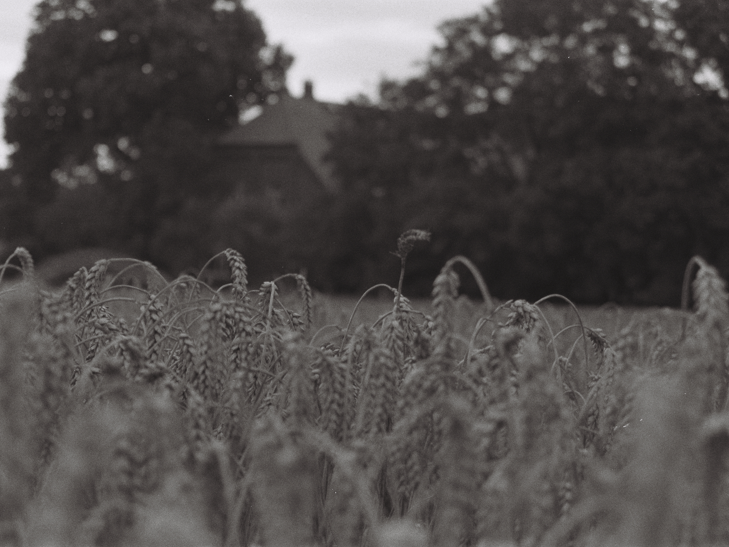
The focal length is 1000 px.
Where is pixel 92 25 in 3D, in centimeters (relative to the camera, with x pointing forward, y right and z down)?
(3710, -1013, -922)

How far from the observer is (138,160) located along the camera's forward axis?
3510cm

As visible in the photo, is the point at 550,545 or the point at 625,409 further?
the point at 625,409

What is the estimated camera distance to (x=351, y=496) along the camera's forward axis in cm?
131

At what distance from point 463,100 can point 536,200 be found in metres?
4.95

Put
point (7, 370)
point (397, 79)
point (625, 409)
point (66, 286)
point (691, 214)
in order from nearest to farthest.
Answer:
point (7, 370) → point (625, 409) → point (66, 286) → point (691, 214) → point (397, 79)

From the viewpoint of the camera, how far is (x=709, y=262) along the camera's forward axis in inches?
1070

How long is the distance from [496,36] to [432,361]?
29.6 metres

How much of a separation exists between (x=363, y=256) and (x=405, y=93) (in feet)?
17.4

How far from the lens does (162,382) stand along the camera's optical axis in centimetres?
190

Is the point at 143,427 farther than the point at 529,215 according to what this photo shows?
No

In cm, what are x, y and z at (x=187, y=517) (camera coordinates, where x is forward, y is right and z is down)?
(102, -18, 25)

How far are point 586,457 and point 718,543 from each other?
2.22ft

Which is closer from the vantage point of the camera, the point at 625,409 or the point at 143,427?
the point at 143,427

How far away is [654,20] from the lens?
27.7 metres

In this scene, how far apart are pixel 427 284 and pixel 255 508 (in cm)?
2789

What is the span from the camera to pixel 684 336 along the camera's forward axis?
118 inches

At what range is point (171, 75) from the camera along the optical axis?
36700mm

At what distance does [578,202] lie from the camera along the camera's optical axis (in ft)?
89.9

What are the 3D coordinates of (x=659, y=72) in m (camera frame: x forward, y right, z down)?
(27.22, 8.01, -5.45)

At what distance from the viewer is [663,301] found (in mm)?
26094

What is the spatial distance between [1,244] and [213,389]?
34864mm

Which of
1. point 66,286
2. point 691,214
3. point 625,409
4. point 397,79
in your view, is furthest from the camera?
point 397,79
